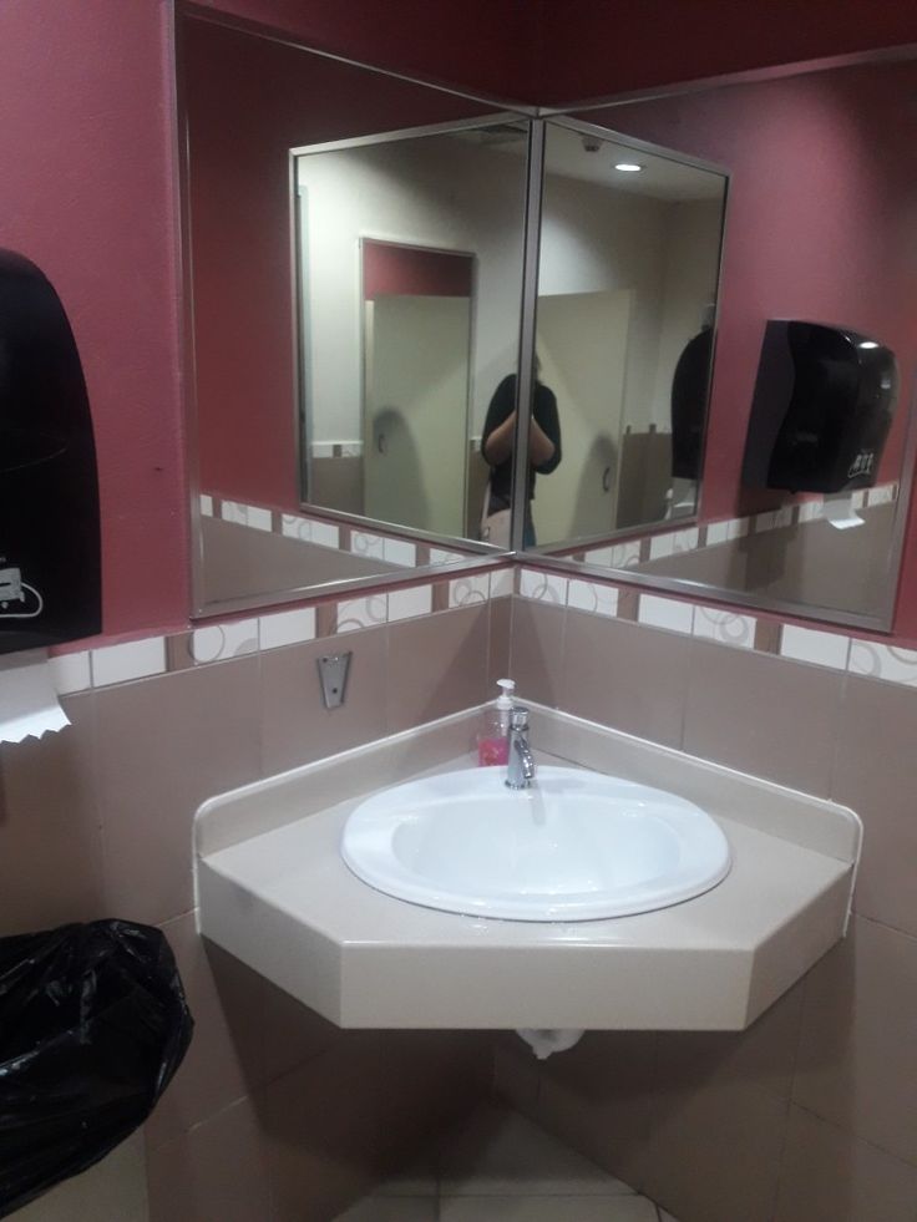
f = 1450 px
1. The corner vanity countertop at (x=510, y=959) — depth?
Approximately 2.09 m
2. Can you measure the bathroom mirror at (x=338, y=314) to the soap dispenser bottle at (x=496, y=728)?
Approximately 0.79 m
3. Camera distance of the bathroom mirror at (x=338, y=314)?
Approximately 2.46 m
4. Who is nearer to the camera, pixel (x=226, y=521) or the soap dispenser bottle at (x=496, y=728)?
Pixel (x=226, y=521)
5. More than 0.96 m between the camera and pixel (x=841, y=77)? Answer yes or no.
Yes
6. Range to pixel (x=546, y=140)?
Approximately 2.62 m
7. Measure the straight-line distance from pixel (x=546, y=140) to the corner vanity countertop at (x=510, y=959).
Approximately 1.45 m
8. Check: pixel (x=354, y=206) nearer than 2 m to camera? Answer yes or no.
No
